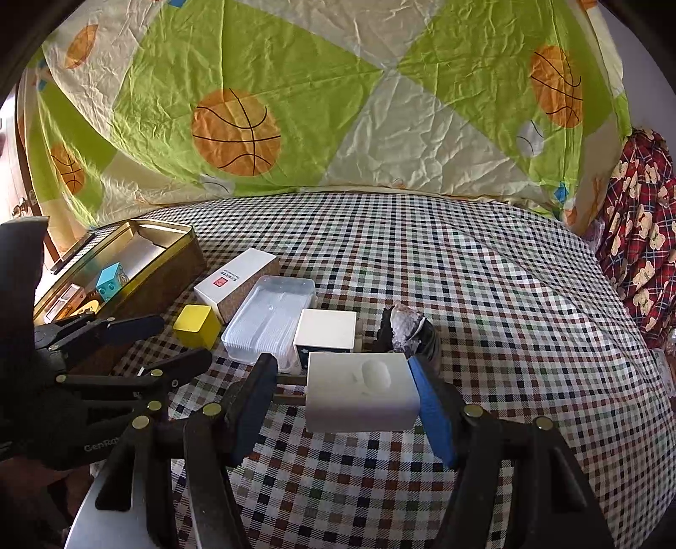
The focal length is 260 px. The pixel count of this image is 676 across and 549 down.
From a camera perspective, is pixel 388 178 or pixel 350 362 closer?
pixel 350 362

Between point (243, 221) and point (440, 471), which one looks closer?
point (440, 471)

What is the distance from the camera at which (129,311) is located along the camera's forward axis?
18.2 centimetres

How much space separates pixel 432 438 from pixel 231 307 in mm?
187

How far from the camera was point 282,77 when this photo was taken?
10.70 inches

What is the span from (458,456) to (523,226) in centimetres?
37.5

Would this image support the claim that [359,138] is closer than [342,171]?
Yes

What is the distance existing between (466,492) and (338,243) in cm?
28.0

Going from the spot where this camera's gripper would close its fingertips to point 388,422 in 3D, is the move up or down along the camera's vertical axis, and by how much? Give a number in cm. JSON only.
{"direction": "down", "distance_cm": 1.8}

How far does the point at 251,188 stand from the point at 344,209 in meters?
0.181

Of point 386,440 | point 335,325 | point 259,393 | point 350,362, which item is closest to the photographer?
point 259,393

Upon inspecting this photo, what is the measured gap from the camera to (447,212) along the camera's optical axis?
0.353m

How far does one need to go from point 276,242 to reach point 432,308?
0.200 meters

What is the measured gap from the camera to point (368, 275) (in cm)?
25.1

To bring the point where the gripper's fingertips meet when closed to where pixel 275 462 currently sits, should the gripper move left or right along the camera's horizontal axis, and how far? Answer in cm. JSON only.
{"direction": "left", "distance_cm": 4.0}

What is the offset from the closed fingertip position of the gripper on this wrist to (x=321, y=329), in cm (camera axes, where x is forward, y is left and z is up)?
(3.7, 1.4, 1.2)

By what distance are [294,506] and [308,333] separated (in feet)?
0.357

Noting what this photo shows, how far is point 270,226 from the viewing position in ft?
1.121

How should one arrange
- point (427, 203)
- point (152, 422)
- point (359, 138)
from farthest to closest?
point (427, 203), point (359, 138), point (152, 422)

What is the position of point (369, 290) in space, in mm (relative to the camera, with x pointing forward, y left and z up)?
(237, -26, 0)

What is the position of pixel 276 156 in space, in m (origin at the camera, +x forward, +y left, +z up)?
(0.358, 0.101, 0.209)

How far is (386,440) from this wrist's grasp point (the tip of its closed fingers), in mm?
60

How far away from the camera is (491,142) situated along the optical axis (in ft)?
1.024

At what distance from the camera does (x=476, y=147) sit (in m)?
0.322

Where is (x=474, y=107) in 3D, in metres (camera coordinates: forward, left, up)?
(0.279, -0.201, 0.276)

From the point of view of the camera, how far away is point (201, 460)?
0.050m

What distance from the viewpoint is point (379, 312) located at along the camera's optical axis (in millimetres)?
218
